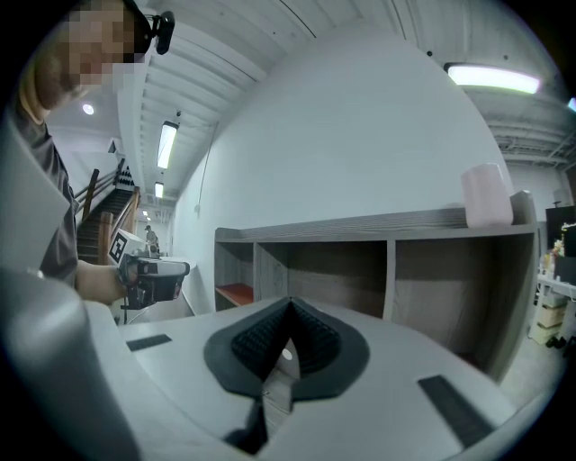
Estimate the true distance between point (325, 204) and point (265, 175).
Just about 0.348 m.
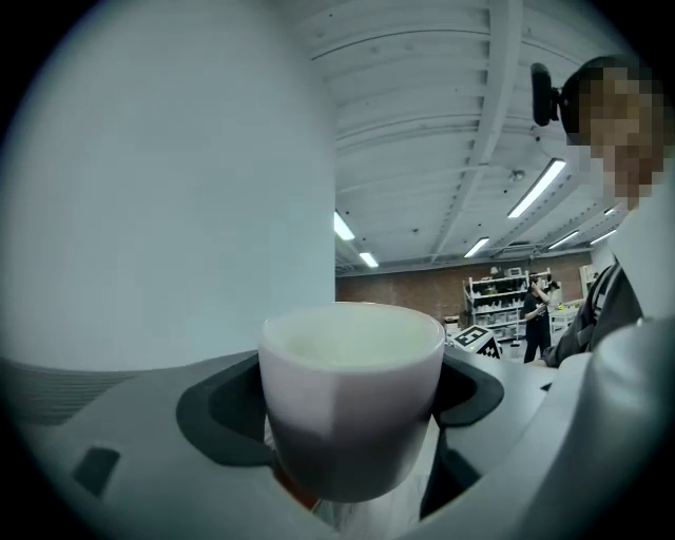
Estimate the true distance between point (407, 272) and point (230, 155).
Just about 5.258 m.
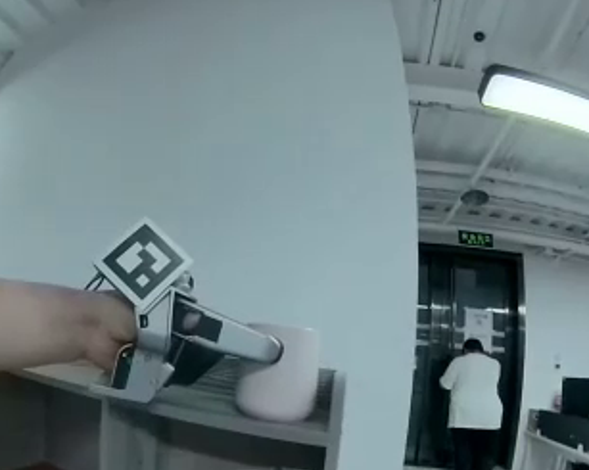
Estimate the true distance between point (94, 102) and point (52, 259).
Just about 0.461 m.
